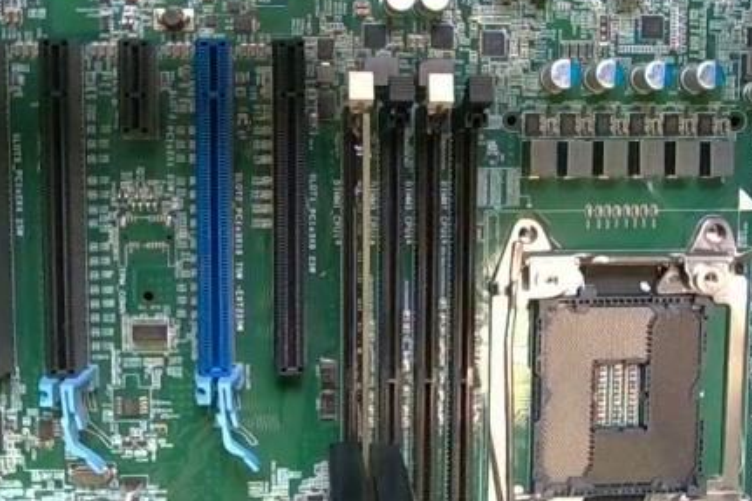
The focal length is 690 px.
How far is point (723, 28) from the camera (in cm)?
19.8
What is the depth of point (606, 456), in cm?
20.2
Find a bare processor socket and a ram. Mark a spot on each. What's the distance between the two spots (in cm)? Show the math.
Bare processor socket: at (620, 390), depth ≈ 20.1 cm
Ram: at (365, 285), depth ≈ 19.4 cm
Gap in the image plane ≈ 8.2 cm
Depth gap = 20.1 - 19.4 = 0.7 cm
Straight-line distance = √(gap in the image plane² + depth gap²) = √(8.2² + 0.7²) = 8.2 cm
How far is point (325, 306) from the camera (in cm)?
19.7
